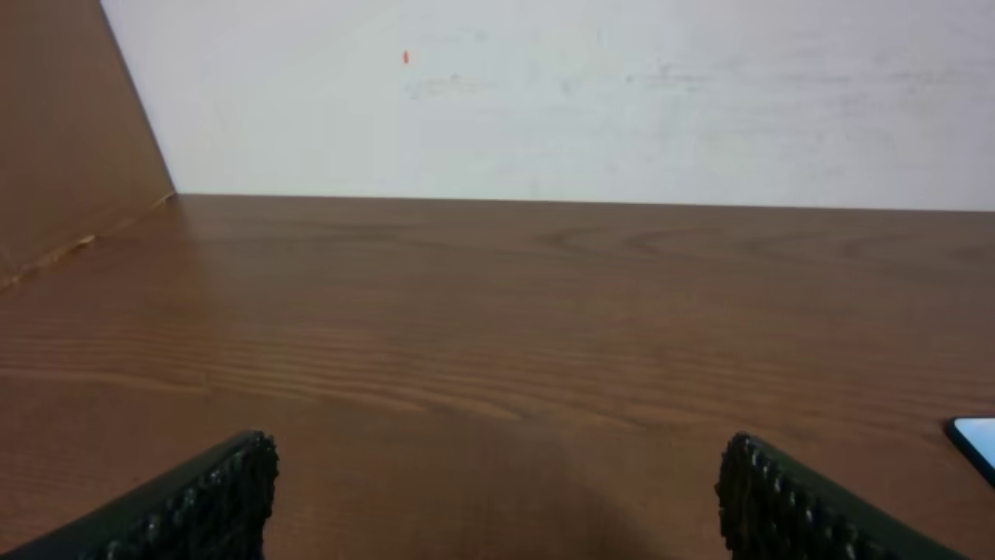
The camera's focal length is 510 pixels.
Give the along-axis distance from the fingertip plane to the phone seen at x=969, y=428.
15.5 centimetres
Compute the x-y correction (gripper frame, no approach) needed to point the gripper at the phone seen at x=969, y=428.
right by 27.4 centimetres and down by 13.4 centimetres
